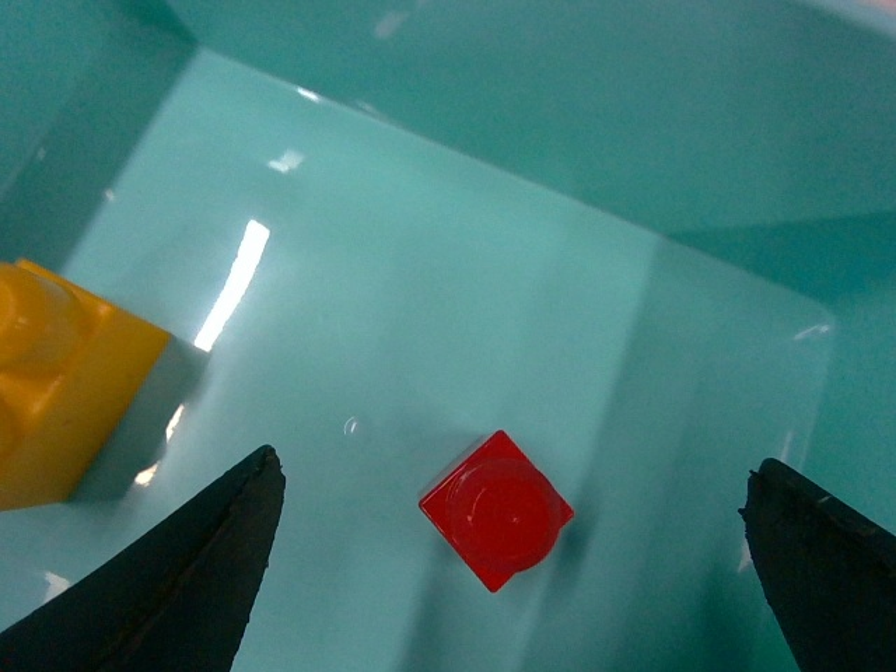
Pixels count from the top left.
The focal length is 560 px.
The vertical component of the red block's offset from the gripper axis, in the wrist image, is 2.6 cm down.
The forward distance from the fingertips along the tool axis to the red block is 1.7 cm.
